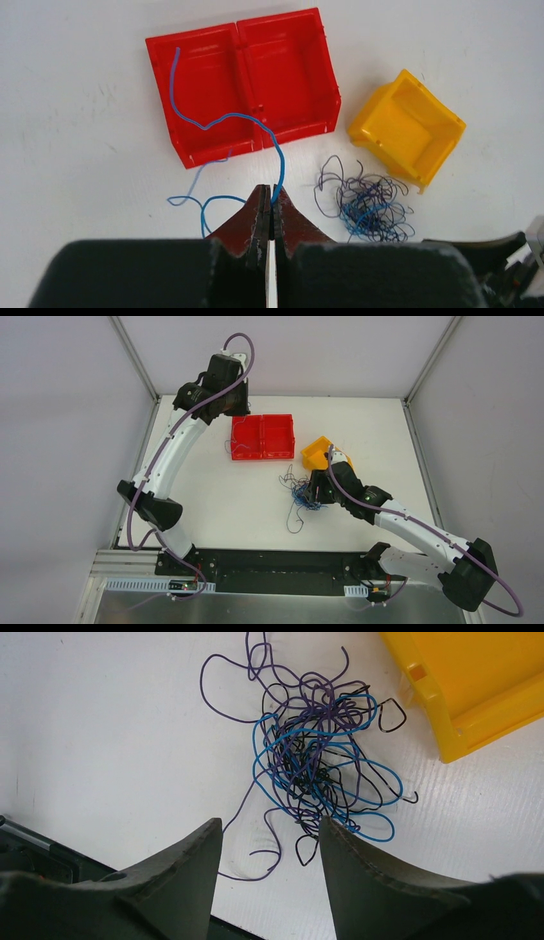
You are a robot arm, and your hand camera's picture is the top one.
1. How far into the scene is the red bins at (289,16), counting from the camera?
15.1 inches.
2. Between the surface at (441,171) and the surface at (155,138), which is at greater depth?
The surface at (441,171).
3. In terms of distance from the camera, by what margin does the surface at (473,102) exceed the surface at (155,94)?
3.7 inches.
